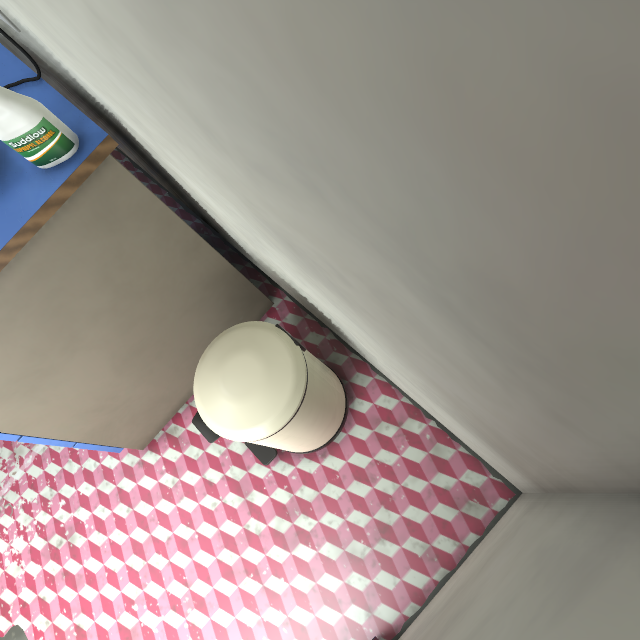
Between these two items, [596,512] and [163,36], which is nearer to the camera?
[163,36]

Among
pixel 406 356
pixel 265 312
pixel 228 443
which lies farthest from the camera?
pixel 265 312

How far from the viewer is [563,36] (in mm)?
77

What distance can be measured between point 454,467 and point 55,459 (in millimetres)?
1178

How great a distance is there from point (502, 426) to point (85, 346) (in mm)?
869

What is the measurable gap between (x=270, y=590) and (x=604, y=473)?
1.107 meters

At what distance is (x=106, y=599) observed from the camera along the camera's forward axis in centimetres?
133.7

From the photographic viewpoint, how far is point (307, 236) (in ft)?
1.318

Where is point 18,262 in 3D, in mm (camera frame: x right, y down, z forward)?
(-495, -94, 821)

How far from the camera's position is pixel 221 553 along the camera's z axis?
128.5cm

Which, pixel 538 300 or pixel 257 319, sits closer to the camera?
pixel 538 300

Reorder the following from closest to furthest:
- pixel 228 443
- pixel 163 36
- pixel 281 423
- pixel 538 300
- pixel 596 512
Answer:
pixel 538 300, pixel 163 36, pixel 596 512, pixel 281 423, pixel 228 443

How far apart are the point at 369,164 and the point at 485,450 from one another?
2.704ft

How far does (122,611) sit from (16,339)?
0.836 metres

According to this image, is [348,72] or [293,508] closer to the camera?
[348,72]

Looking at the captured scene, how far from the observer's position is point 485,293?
0.659ft

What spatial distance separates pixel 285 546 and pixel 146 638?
43.5 centimetres

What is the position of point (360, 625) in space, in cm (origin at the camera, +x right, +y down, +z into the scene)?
(9.2, 69.7, 114.0)

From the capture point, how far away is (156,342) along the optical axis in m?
1.195

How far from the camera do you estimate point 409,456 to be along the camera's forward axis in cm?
122.4

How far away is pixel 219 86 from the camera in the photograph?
0.235 meters

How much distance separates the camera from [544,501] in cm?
66.0

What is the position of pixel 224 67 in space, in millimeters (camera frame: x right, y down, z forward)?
(-40, -104, 207)
